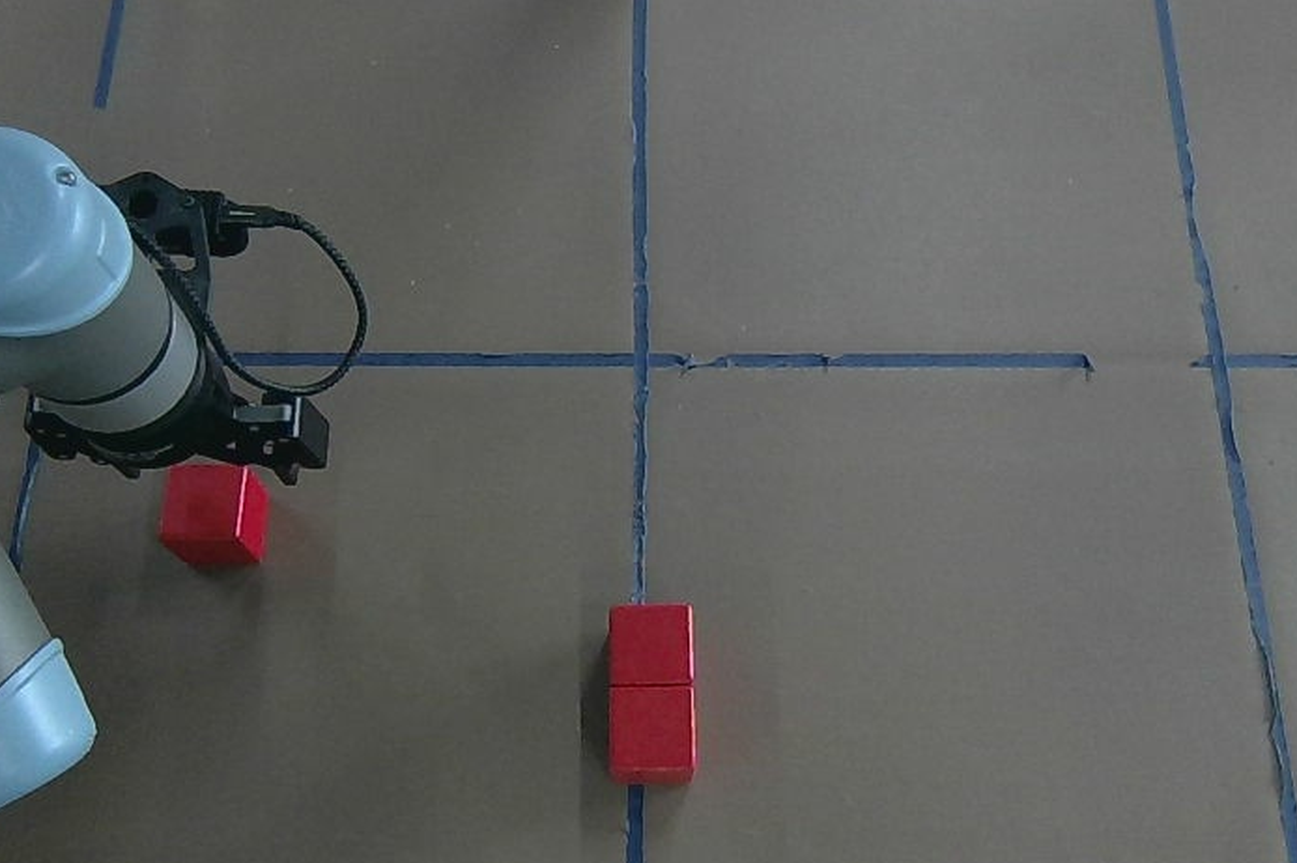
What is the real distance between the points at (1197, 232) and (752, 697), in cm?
47.1
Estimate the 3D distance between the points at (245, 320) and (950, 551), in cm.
50.4
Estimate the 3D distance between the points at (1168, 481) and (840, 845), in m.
0.329
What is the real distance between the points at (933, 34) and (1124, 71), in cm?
14.6
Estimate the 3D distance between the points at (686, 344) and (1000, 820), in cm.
37.3
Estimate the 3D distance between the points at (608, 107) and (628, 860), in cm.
54.6
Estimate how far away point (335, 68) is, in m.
0.981
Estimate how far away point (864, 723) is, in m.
0.811
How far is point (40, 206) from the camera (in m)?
0.473
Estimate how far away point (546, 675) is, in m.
0.820
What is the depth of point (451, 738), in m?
0.802
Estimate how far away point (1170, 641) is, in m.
0.828
